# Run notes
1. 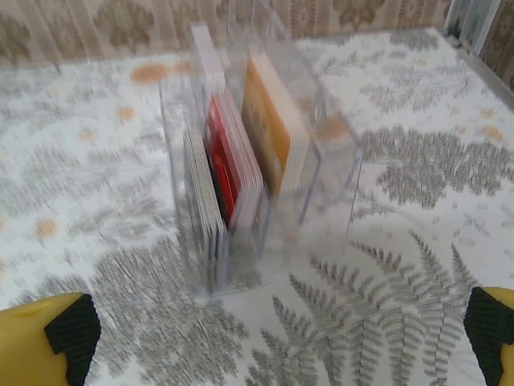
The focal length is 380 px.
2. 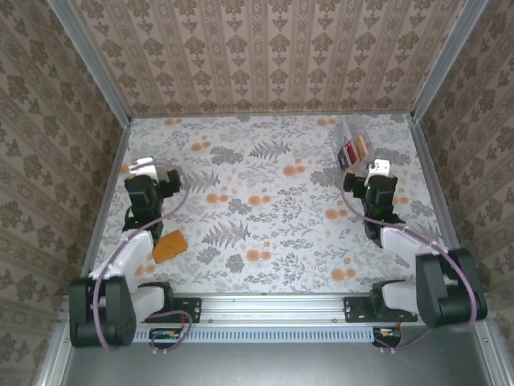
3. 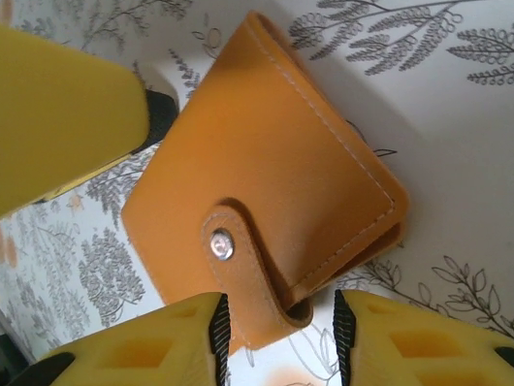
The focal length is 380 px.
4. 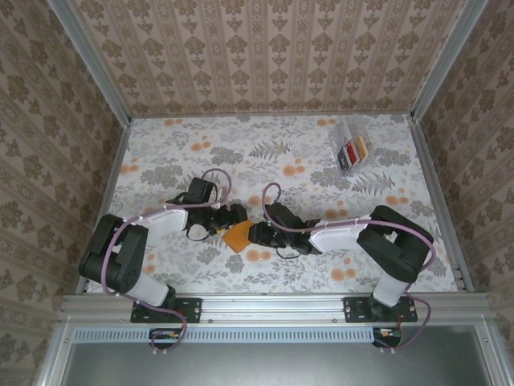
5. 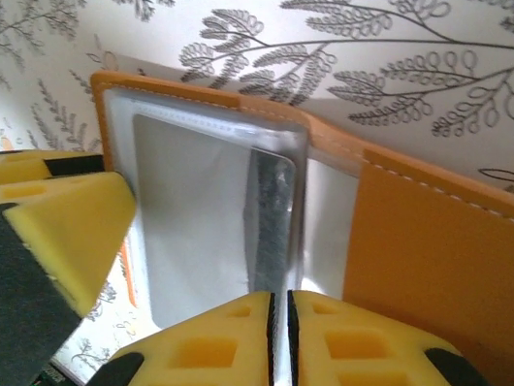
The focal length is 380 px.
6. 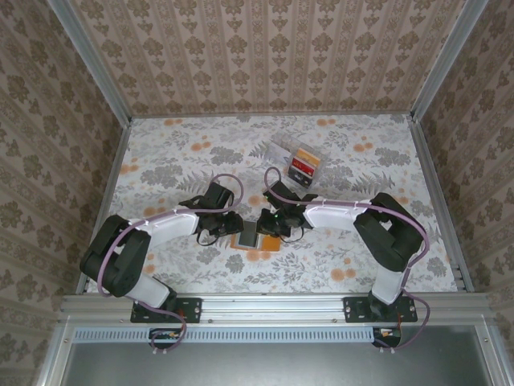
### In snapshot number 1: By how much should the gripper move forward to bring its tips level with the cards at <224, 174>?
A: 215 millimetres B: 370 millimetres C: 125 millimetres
C

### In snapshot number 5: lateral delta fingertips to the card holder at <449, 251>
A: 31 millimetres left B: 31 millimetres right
B

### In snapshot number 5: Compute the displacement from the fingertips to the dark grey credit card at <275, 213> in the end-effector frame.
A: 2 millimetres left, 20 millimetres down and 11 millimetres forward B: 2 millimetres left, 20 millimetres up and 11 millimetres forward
B

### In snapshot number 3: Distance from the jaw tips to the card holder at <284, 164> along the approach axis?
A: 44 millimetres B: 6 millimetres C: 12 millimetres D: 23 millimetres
D

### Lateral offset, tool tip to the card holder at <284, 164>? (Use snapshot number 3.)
1 millimetre right

